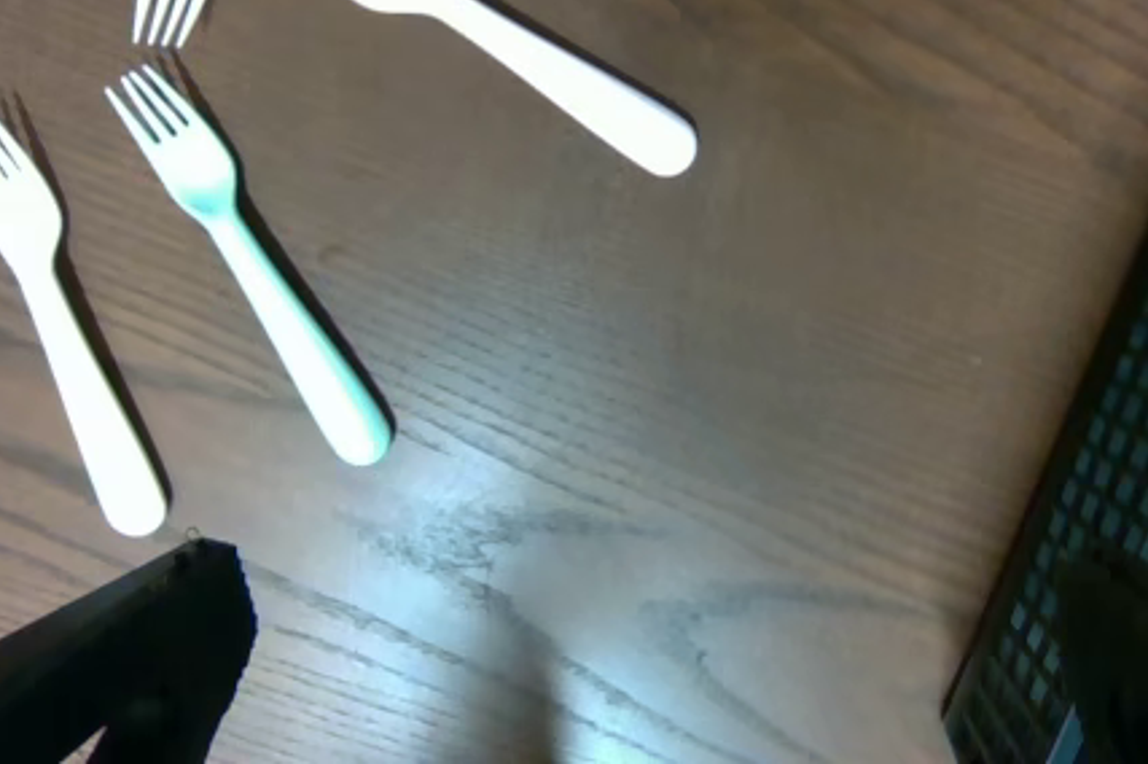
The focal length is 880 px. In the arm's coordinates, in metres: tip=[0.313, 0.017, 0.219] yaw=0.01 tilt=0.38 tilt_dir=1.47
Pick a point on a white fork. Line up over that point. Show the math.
White fork: at (6, 184)
Going straight down, the gripper lands at: (613, 326)
Error right in the image ≈ -0.219 m
Error up in the image ≈ 0.051 m
Image right, in the arm's axes = (cos(yaw), sin(yaw)) = (cos(0.01), sin(0.01)) = (1.000, 0.010)
Image up, in the arm's axes = (-sin(yaw), cos(yaw)) = (-0.010, 1.000)
Move = error right × image right + error up × image up = -0.219 × (1.000, 0.010) + 0.051 × (-0.010, 1.000) = (-0.220, 0.049) m
New position = tip + move = (0.313, 0.017) + (-0.220, 0.049) = (0.093, 0.066) m
Distance to move = √((-0.220)² + 0.049²) = 0.225 m
Lined up before the move (within 0.02 m)? 0.225 ≥ 0.02, so no
